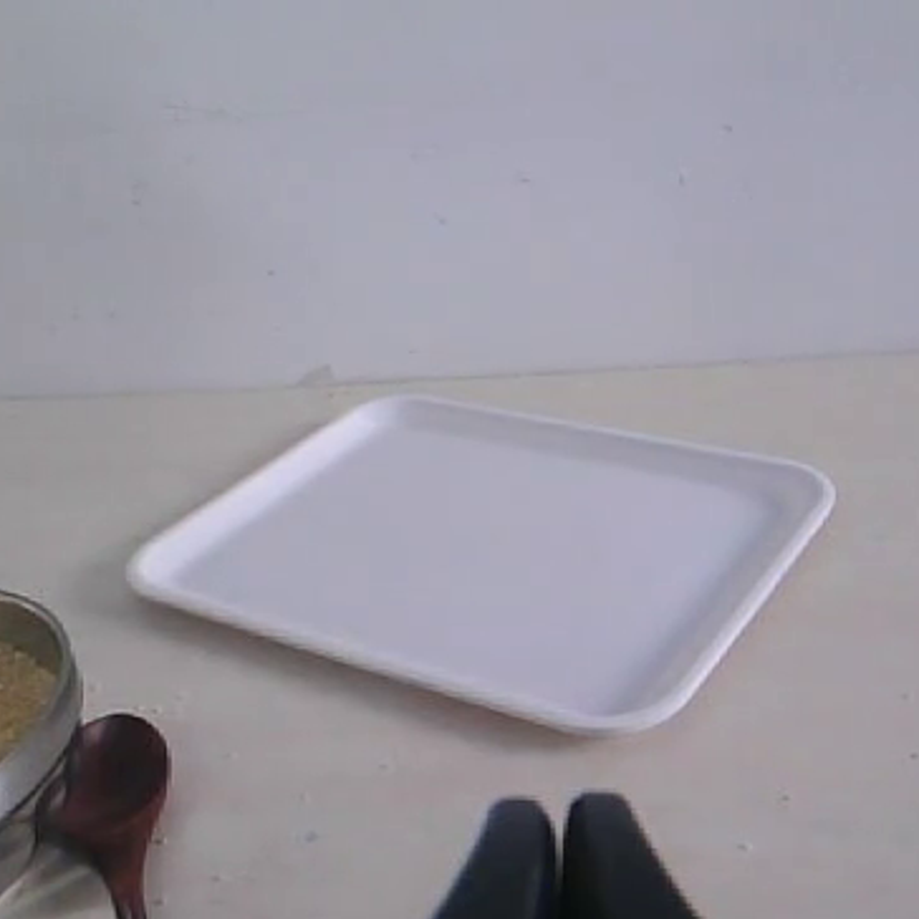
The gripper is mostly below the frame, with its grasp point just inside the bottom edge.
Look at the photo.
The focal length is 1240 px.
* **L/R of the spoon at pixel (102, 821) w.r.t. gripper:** left
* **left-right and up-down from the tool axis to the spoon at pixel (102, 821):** left by 5.6 inches, down by 5.6 inches
